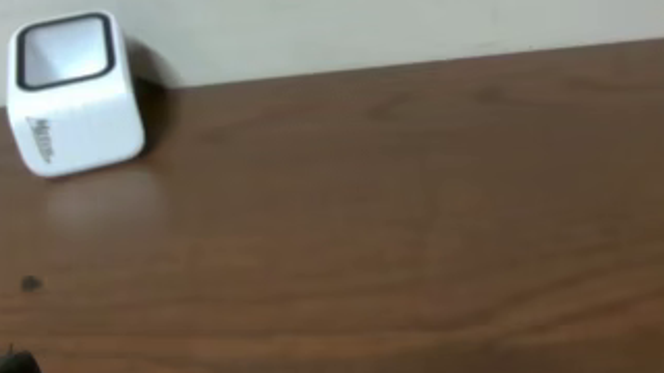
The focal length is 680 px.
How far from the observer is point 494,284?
0.352 metres

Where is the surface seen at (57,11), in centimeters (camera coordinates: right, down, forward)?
(-24.0, -15.4, 60.1)

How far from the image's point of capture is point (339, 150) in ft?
1.627

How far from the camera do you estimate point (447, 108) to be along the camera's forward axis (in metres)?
0.527

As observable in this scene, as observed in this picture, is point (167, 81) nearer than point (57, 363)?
No

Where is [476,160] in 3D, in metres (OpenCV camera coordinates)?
(0.099, -0.018, 0.456)

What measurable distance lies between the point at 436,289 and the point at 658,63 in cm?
33.0

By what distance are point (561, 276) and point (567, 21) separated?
31.4 centimetres

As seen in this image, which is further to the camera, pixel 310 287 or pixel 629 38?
pixel 629 38

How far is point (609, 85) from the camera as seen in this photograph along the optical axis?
0.521m

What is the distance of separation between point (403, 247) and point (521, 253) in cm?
6.7

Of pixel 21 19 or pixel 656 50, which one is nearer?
pixel 656 50

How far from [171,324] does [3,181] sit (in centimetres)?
24.5

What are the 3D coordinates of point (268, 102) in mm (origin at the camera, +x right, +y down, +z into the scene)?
(-53, -72, 580)

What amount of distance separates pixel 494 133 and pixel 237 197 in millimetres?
188

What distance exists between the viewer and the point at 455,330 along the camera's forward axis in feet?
1.081

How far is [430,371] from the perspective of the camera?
310mm

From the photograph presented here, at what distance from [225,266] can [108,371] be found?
8.7cm

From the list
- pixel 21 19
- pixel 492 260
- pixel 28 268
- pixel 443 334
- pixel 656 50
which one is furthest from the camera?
pixel 21 19

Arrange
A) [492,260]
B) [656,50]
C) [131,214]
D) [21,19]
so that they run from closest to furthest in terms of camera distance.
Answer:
[492,260] → [131,214] → [656,50] → [21,19]

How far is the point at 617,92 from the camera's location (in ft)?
1.680

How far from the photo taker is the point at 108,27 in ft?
1.775

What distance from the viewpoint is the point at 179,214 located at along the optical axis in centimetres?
45.2
